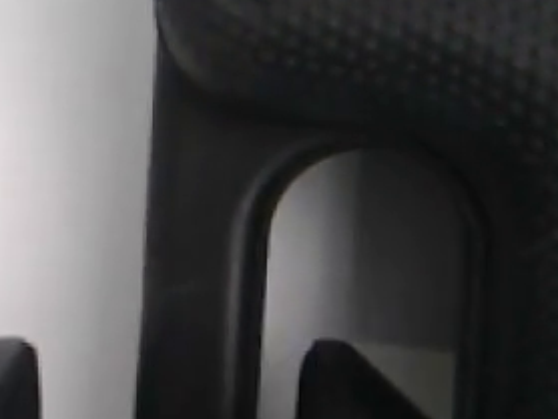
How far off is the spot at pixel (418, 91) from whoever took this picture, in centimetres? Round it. 10 cm.
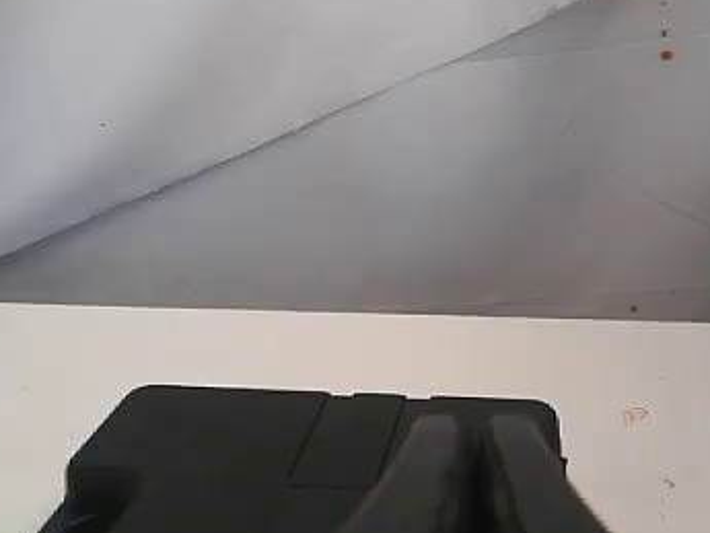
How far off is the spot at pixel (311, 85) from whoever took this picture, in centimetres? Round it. 92 cm.
